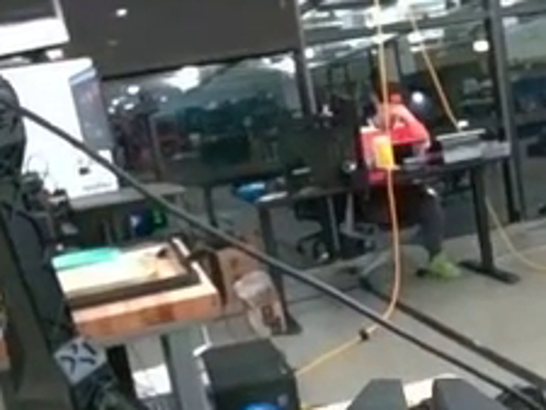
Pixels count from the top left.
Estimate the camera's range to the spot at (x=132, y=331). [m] About 1.60 m.
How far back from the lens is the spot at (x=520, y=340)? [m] The spot at (x=520, y=340) sits about 3.15 m away.
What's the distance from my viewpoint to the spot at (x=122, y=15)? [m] 4.44 m, roughly.
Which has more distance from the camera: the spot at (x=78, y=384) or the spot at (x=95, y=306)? The spot at (x=95, y=306), it's more distant.
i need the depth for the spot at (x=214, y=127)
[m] The camera is 4.51 m from the spot at (x=214, y=127).
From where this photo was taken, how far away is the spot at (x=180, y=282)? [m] Depth: 1.73 m.
